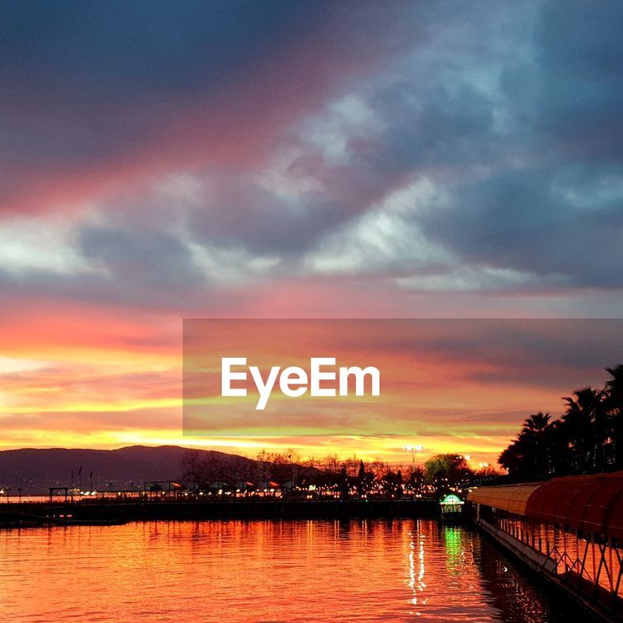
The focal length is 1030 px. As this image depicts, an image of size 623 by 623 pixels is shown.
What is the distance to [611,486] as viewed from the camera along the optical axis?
110 feet

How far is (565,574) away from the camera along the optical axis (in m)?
53.3

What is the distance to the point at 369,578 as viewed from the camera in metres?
66.4

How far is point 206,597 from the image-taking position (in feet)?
183

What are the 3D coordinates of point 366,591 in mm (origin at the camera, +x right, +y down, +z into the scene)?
(3123, 15938, 57688)

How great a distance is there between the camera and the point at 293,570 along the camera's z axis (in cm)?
7279

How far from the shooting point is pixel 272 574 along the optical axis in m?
70.0

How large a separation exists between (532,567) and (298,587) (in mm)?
14883

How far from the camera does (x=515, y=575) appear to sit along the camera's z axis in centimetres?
6732

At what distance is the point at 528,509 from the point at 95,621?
2320 centimetres

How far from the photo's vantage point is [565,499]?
41299mm

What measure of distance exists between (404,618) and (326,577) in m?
22.3

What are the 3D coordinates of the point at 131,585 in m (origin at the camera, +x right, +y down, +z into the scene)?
(-11.23, 17.11, 63.66)

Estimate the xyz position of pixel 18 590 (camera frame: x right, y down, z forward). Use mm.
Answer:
(-17333, 16562, 60683)

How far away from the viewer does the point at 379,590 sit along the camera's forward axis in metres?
58.1

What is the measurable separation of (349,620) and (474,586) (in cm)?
1773
